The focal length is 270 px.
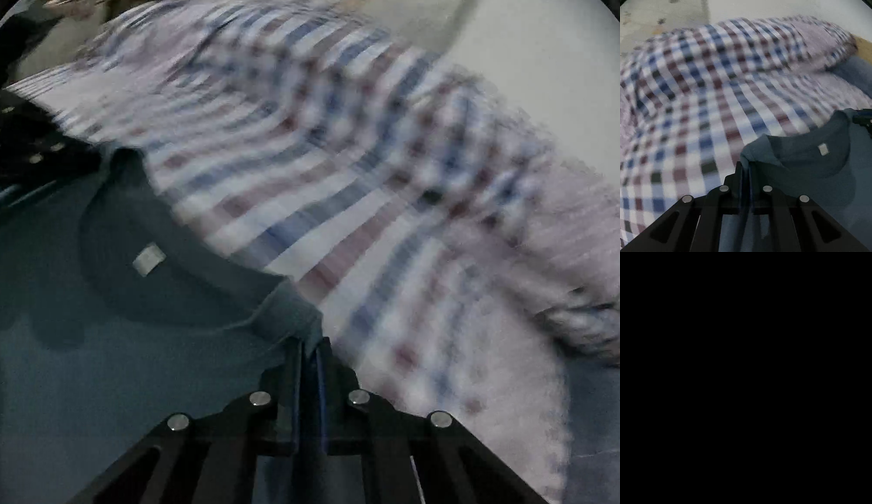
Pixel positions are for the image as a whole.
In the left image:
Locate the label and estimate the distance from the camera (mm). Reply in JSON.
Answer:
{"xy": [148, 260], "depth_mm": 168}

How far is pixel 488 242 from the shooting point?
32.4cm

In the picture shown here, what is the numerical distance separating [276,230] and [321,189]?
0.096 m

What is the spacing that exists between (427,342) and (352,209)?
16.4 cm

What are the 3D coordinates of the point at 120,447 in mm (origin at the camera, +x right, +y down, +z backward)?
(-105, 104, -88)

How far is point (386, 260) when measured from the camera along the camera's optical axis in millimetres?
272

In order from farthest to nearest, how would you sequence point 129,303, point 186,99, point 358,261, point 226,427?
point 186,99, point 358,261, point 129,303, point 226,427

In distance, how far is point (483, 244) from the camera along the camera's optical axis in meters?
0.331

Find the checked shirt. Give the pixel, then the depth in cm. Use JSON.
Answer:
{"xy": [356, 170], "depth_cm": 36.2}

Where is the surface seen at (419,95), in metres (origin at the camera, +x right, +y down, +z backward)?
(0.146, -0.215, -0.294)

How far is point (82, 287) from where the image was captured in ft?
0.451

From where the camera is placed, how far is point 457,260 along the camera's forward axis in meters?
0.331

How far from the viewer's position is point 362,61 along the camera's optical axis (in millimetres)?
301

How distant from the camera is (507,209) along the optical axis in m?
0.287

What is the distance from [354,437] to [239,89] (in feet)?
1.592

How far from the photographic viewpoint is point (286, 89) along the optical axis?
0.360m

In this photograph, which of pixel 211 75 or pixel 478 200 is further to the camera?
pixel 211 75

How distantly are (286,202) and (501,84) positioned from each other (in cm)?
49.1

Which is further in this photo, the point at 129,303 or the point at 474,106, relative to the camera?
the point at 474,106
